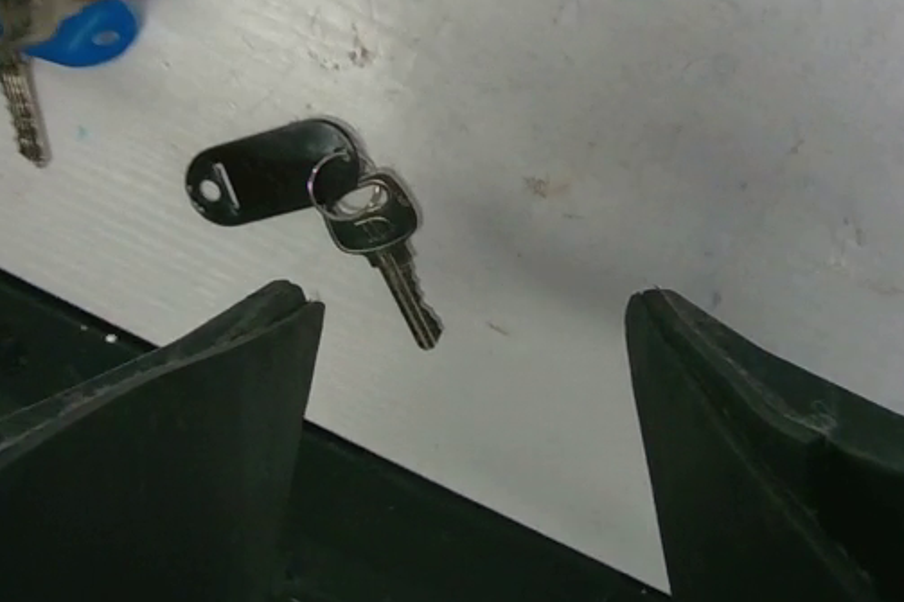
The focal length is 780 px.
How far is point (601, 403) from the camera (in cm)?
22.0
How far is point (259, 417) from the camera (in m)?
0.113
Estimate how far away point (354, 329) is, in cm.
21.9
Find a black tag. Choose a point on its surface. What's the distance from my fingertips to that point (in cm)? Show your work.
Where the fingertips would meet: at (467, 294), depth: about 14.9 cm
Black tag: at (248, 173), depth: about 20.3 cm
Forward = object depth - fingertip depth = 20.3 - 14.9 = 5.4 cm
Right of the fingertips: about -5.8 cm
Down from the fingertips: about -2.5 cm
Distance = sqrt(forward^2 + right^2 + down^2) = sqrt(5.4^2 + (-5.8)^2 + (-2.5)^2) = 8.3 cm
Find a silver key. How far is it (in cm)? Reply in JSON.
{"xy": [369, 230], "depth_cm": 20.6}
